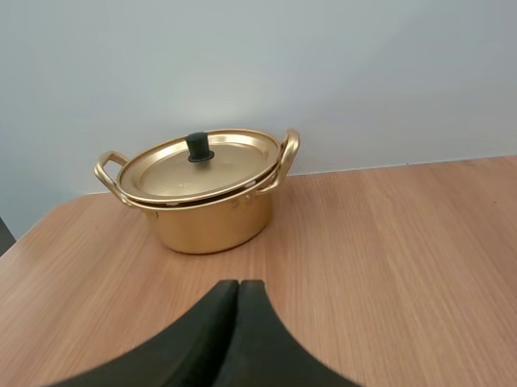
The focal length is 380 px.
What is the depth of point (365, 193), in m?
0.433
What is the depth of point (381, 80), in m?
0.427
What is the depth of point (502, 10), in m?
0.385
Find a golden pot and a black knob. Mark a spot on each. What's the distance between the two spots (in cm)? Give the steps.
Golden pot: at (207, 200), depth ≈ 32.5 cm
Black knob: at (199, 146), depth ≈ 36.1 cm
Offset in the image plane ≈ 5.4 cm
Depth offset = 36.1 − 32.5 = 3.6 cm
Distance = √(offset in the image plane² + depth offset²) = √(5.4² + 3.6²) = 6.5 cm
